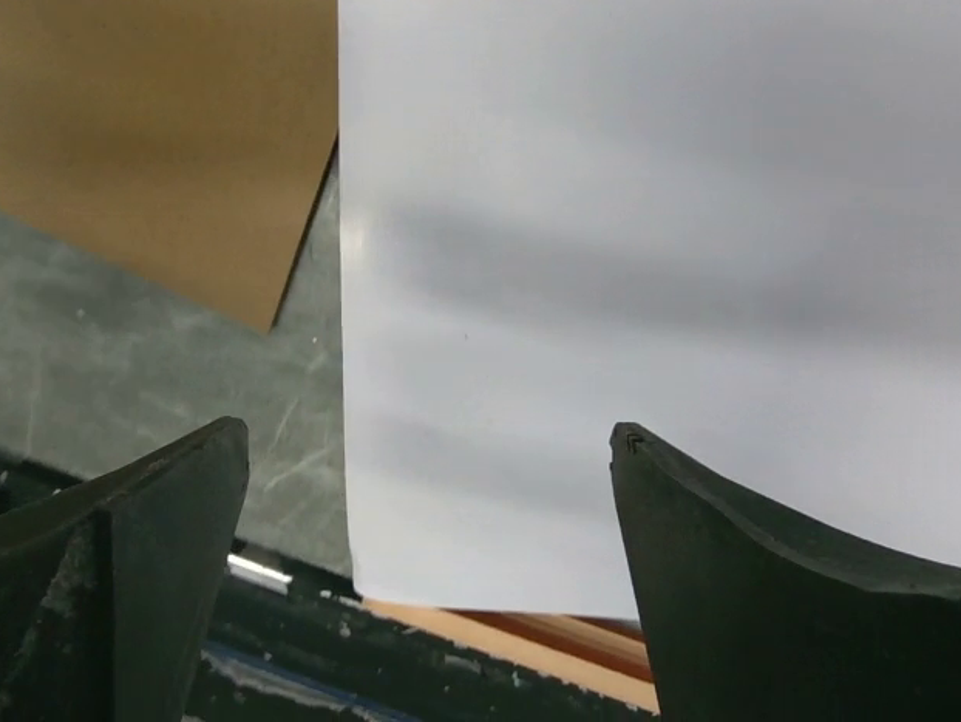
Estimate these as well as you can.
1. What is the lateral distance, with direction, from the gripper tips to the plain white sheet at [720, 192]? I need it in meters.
0.084m right.
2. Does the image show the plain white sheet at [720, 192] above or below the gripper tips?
Above.
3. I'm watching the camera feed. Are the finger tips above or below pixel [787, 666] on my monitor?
Above.
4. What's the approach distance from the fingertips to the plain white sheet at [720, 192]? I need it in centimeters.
Roughly 8.0cm.
